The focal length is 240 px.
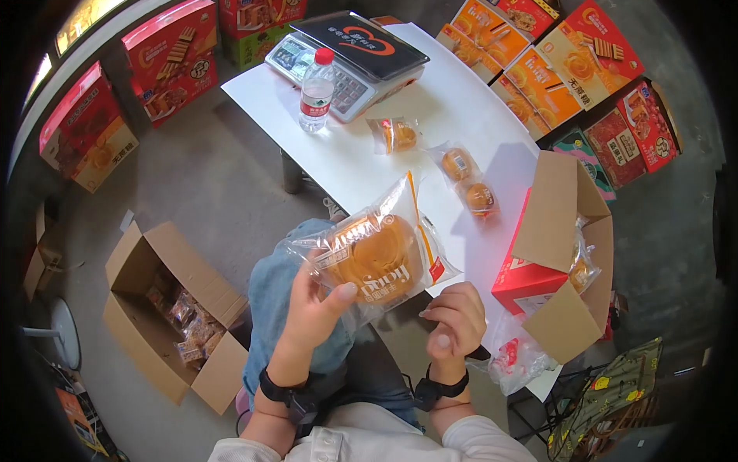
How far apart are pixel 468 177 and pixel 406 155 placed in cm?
16.3

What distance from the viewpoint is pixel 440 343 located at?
7.54 inches

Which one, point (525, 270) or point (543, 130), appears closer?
point (525, 270)

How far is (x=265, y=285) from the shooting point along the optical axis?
0.31m

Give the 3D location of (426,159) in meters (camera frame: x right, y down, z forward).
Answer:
(0.140, -0.174, 0.559)

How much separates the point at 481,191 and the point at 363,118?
1.099 ft

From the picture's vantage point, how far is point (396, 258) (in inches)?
7.10

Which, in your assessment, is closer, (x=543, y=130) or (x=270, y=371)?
(x=270, y=371)

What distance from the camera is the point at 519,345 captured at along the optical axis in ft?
1.34

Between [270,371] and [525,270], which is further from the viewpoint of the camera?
[525,270]

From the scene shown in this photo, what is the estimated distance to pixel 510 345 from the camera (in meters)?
0.41

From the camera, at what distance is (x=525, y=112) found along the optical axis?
94.7 centimetres

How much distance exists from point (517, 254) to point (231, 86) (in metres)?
0.78

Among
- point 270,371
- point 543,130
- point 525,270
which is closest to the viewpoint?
point 270,371

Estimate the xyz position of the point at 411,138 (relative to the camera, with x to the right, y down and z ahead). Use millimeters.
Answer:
(96, -209, 508)

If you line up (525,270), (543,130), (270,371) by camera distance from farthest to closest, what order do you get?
(543,130)
(525,270)
(270,371)

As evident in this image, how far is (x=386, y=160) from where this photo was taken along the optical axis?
0.52m

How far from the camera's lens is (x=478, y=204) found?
53.7 centimetres

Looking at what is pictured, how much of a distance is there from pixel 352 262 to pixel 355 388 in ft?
1.01

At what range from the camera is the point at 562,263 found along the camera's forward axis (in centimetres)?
33.2

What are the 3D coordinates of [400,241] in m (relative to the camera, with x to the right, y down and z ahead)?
(0.024, 0.008, 0.178)

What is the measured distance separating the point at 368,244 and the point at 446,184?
44.5cm

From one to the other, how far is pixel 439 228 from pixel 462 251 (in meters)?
0.08
